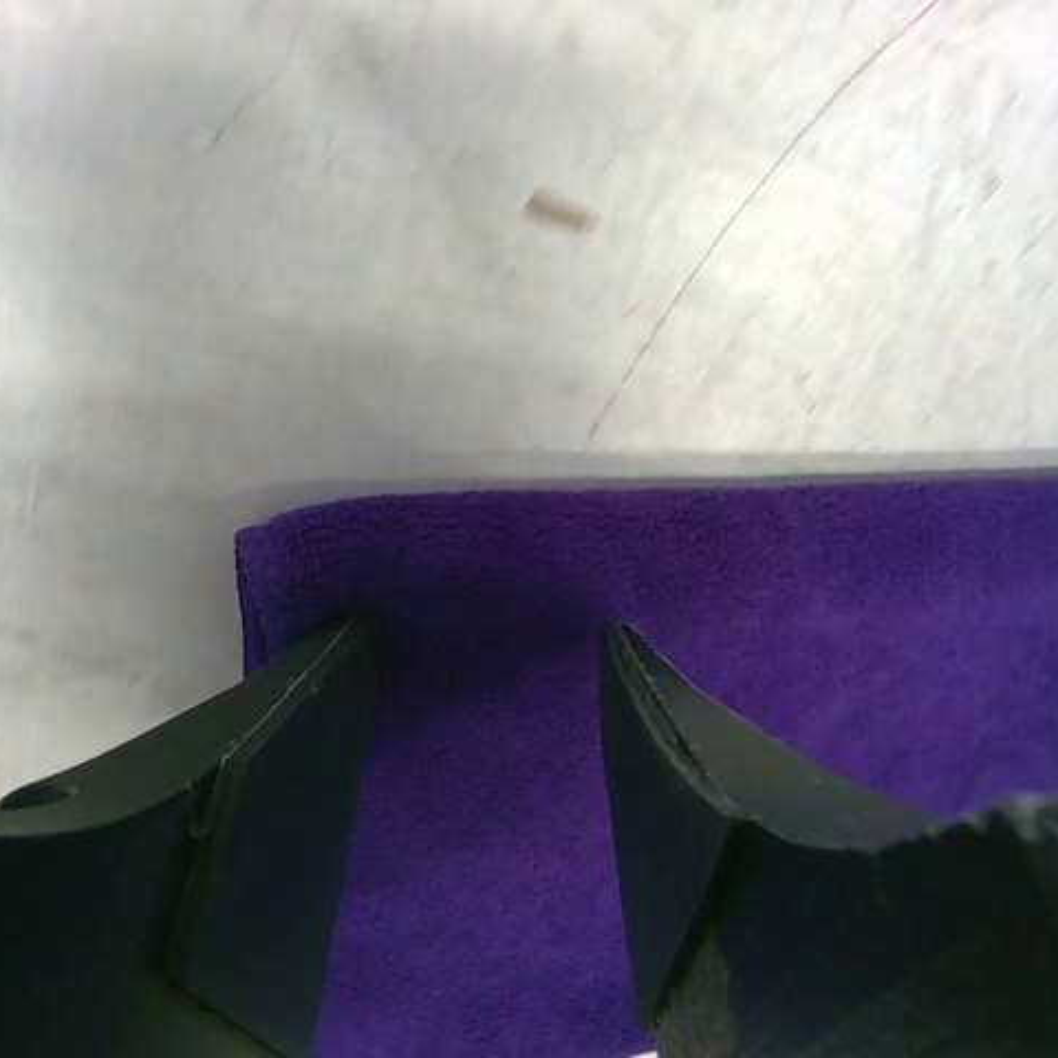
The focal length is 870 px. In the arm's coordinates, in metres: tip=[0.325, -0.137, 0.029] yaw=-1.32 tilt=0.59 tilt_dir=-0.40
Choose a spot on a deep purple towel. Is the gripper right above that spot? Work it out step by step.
Deep purple towel: at (968, 640)
Spot straight below the gripper: (477, 631)
Offset right in the picture ≈ 0.123 m
Offset up in the picture ≈ -0.028 m
Picture right, in the arm's axes = (cos(yaw), sin(yaw)) = (cos(-1.32), sin(-1.32)) = (0.248, -0.969)
Picture up, in the arm's axes = (-sin(yaw), cos(yaw)) = (0.969, 0.248)
Move = offset right * picture right + offset up * picture up = 0.123 * (0.248, -0.969) + (-0.028) * (0.969, 0.248) = (0.003, -0.126) m
Target = tip + move = (0.325, -0.137) + (0.003, -0.126) = (0.328, -0.263) m
Length of the move = sqrt(0.003^2 + (-0.126)^2) = 0.126 m
Lined up (within 0.02 m)? 0.126 >= 0.02, so no
